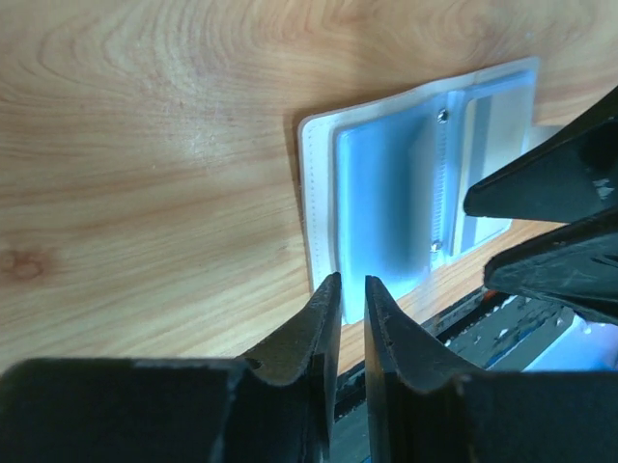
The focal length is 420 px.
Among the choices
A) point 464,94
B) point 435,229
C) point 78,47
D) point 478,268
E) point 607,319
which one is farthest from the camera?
point 478,268

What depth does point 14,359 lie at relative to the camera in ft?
0.423

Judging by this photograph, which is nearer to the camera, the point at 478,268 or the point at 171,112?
the point at 171,112

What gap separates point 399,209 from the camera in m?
0.191

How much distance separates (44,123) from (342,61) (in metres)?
0.094

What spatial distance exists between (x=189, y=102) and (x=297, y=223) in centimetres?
6.2

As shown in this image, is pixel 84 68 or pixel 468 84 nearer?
pixel 84 68

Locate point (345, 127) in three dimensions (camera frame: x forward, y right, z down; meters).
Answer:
(0.158, 0.014, -0.039)

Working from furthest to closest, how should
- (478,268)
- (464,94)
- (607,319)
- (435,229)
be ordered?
(478,268) > (435,229) > (464,94) > (607,319)

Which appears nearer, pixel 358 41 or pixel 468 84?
pixel 358 41

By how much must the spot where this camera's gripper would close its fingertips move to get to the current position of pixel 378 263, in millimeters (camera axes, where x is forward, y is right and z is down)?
(49, 17, -3)

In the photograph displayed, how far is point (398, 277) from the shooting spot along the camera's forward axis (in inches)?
8.28

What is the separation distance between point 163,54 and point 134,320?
0.085m

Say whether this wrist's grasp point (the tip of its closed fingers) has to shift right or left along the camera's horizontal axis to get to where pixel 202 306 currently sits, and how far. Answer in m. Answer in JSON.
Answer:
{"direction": "left", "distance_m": 0.054}

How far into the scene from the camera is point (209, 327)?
16.3 centimetres

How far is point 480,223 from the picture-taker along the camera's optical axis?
0.231 metres

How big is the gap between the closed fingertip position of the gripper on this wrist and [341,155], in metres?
0.049

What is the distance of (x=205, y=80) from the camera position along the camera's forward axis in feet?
0.422

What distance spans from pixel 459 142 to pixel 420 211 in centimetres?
3.8

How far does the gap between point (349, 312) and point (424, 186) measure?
0.232 ft

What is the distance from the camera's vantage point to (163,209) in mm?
136

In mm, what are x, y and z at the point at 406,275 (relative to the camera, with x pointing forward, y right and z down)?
(213, 51, 23)

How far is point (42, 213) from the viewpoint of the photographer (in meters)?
0.119

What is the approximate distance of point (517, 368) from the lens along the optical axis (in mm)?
384

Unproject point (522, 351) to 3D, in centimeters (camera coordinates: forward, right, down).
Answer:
(37.8, 20.5, 11.6)

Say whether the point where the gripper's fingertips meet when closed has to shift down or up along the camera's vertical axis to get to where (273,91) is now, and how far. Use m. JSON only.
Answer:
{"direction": "up", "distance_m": 0.066}

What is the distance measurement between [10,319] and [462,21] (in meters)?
0.197
